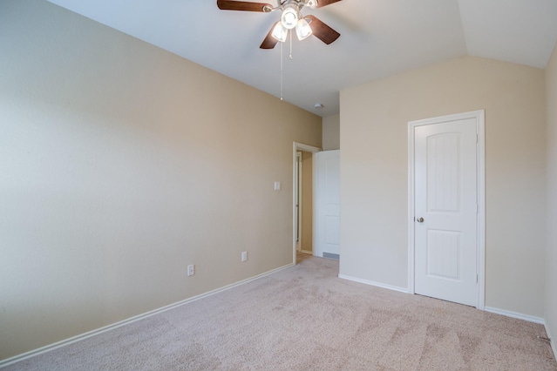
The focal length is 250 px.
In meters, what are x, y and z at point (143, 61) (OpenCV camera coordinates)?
(-1.29, -1.18, 2.39)

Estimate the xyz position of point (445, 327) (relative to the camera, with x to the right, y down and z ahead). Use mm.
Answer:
(1474, 1249, 2205)

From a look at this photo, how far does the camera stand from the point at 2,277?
1706 mm

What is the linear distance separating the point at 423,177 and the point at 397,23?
1.62 metres

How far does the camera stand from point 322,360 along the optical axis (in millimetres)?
1771

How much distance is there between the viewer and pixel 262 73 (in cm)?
303

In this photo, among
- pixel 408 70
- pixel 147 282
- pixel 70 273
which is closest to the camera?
pixel 70 273

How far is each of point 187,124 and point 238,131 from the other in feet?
2.31

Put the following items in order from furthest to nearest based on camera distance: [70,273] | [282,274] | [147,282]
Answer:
[282,274] > [147,282] > [70,273]

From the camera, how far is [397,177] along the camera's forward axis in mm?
3039

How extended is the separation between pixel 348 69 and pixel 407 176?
56.6 inches

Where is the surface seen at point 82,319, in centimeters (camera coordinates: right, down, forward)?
(-158, 108, 202)

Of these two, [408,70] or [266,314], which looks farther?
[408,70]

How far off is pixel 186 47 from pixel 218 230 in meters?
1.99

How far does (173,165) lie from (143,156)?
1.00 feet

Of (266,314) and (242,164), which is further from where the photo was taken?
(242,164)

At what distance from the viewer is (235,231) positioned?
10.5 feet

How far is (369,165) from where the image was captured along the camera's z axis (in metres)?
3.26

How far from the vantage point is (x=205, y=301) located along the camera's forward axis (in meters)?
2.71

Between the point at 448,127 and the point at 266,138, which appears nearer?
the point at 448,127

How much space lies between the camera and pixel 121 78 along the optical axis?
2254mm

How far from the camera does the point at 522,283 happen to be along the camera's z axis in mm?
2320

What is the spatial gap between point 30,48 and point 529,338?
4452mm
